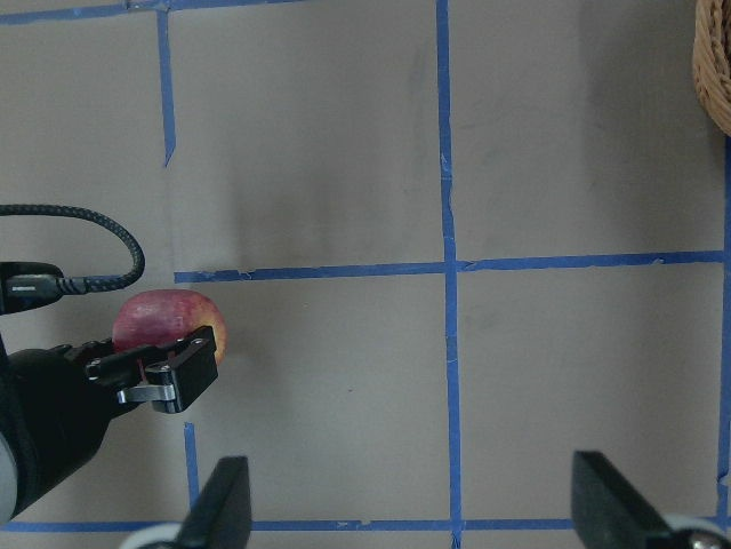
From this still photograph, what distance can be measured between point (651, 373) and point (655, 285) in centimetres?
7.8

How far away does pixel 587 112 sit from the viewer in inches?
17.55

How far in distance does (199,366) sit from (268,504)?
0.231m

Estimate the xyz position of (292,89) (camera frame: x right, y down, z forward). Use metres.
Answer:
(-0.069, -0.157, 0.459)

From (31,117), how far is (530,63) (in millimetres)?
445

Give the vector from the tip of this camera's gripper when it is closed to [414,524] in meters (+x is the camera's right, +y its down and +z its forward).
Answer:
(0.028, 0.176, 0.333)

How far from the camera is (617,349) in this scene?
18.26 inches

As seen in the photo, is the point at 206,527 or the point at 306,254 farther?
the point at 306,254

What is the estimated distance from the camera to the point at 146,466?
504 mm

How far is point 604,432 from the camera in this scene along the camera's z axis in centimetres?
47.2

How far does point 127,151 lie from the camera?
1.553 feet

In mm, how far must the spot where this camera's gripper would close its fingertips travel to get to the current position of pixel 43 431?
199

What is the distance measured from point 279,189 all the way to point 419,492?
1.002 feet

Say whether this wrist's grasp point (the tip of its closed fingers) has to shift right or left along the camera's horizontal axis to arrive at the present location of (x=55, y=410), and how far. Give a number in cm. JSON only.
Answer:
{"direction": "left", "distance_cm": 17.2}

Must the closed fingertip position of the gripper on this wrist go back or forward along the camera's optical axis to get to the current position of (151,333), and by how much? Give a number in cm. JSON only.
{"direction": "forward", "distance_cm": 22.4}

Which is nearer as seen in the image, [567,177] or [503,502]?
[567,177]

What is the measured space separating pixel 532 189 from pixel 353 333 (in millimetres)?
202

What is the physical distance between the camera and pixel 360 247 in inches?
18.47

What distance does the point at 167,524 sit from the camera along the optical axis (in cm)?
50.8

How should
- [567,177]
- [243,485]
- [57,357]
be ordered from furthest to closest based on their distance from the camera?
[567,177], [57,357], [243,485]

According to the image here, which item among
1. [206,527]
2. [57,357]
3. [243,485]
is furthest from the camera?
[57,357]

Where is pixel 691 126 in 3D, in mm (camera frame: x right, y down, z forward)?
(268, -121, 441)

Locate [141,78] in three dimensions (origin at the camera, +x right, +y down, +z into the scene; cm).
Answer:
(-20.4, -17.0, 46.6)

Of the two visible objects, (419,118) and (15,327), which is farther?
(15,327)

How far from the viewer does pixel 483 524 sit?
488mm

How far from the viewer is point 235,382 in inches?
19.27

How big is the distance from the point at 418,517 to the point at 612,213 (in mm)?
325
